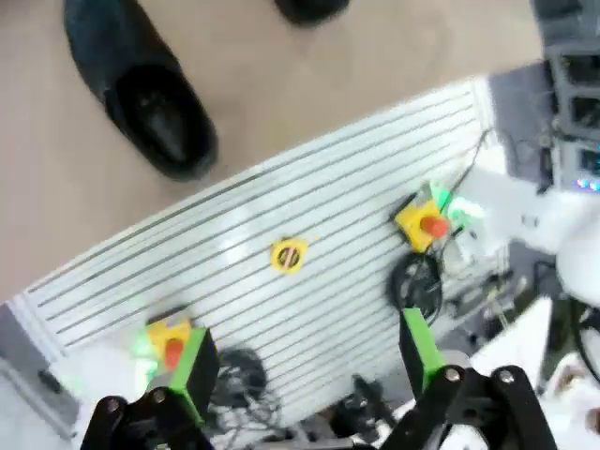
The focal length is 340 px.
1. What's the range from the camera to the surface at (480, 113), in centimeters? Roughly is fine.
about 65 centimeters
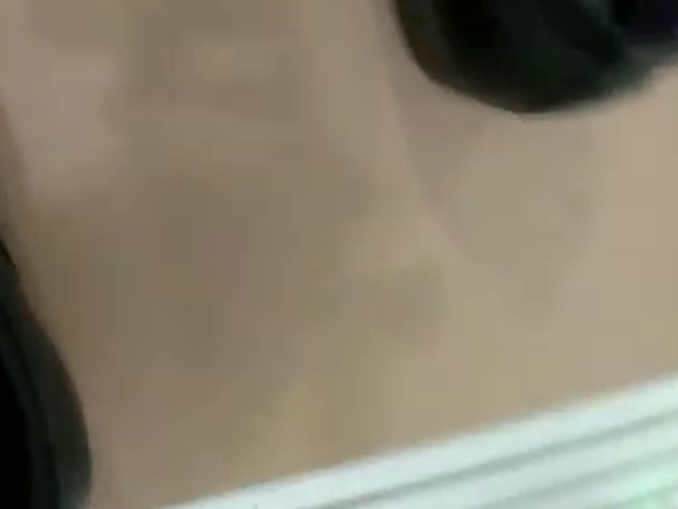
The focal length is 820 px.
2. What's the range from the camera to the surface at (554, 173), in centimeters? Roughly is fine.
about 30 centimeters
